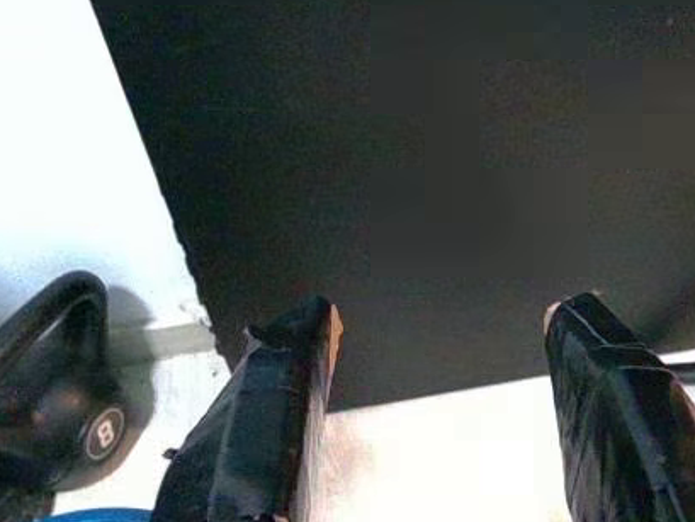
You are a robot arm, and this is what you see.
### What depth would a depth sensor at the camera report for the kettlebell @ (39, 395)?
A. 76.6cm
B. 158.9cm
A. 76.6cm

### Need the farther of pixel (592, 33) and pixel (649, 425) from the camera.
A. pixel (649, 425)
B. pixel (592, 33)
B. pixel (592, 33)

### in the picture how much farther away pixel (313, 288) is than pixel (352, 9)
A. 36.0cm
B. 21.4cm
B. 21.4cm

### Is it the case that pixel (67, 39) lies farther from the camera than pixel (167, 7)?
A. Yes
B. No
A. Yes

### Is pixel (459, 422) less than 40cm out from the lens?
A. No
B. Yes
A. No

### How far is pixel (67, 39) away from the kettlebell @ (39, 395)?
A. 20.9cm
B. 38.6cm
B. 38.6cm

